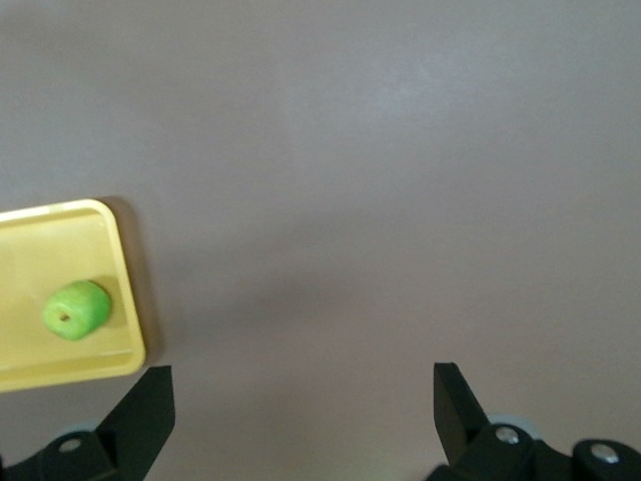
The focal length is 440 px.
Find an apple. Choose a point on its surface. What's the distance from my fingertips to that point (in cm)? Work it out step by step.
Where the fingertips would meet: pixel (304, 372), depth ≈ 16.4 cm
Apple: pixel (77, 309), depth ≈ 59.2 cm
Ahead = object depth - fingertip depth = 59.2 - 16.4 = 42.8 cm
Right of the fingertips ≈ -33.4 cm
Down from the fingertips ≈ 7.3 cm
Total distance = √(ahead² + right² + down²) = √(42.8² + (-33.4)² + 7.3²) = 54.8 cm
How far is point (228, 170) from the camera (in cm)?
62.9
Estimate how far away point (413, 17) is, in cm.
58.8
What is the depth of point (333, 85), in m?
0.61
